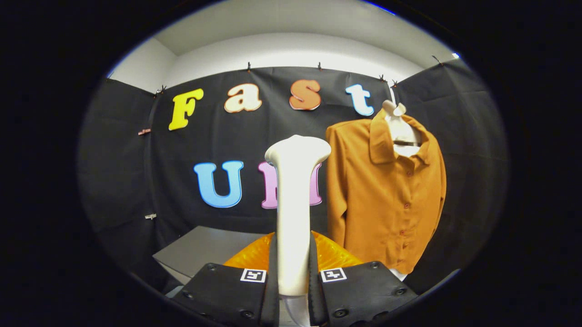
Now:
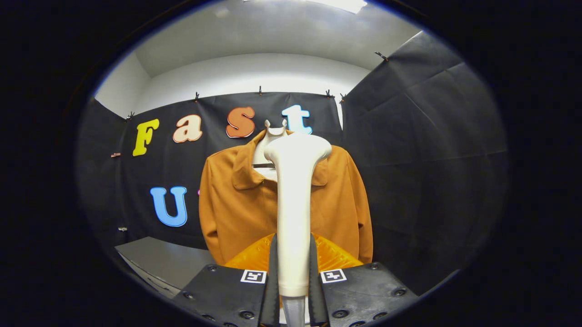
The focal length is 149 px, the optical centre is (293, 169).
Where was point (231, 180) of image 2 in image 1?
[368, 153]
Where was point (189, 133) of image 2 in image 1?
[245, 102]
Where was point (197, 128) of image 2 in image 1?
[255, 97]
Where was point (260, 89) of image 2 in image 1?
[319, 65]
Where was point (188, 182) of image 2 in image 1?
[247, 156]
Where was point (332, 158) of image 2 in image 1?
[430, 143]
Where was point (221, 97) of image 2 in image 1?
[279, 68]
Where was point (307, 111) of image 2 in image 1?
[368, 92]
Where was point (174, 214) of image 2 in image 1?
[225, 193]
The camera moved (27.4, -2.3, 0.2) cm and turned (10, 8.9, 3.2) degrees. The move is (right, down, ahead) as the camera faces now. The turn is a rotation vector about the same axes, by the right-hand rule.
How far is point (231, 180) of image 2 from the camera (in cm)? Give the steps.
Same point in image 1: (368, 153)
Lens distortion: too large to triangulate
Estimated depth ~ 34.0 cm
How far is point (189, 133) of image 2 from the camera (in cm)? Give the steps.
Same point in image 1: (245, 102)
Lens distortion: too large to triangulate
Estimated depth ~ 81.9 cm
